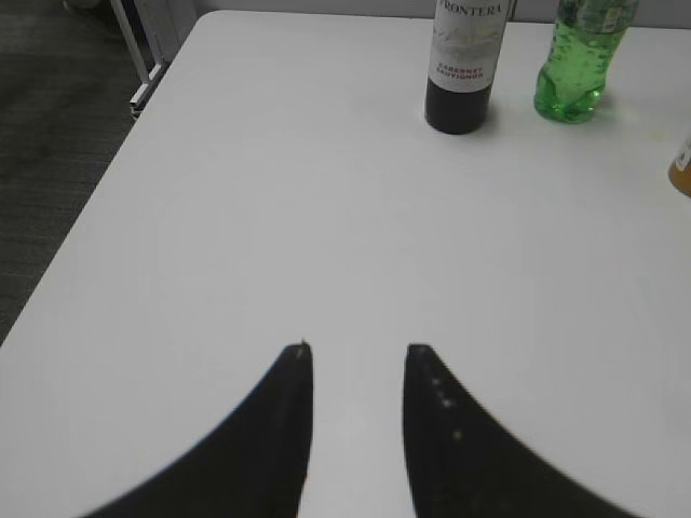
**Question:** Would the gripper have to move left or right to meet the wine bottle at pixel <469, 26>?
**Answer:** Right.

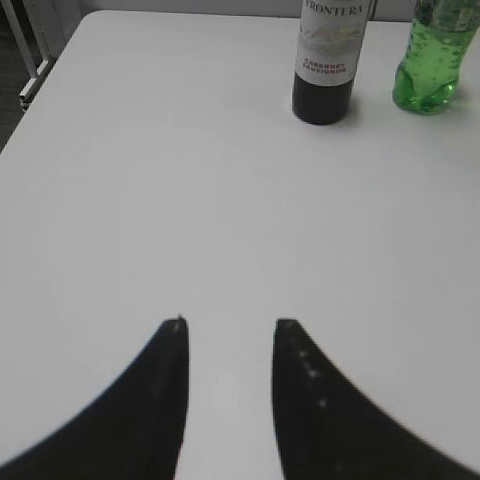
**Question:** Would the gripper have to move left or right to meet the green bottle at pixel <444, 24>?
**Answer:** Right.

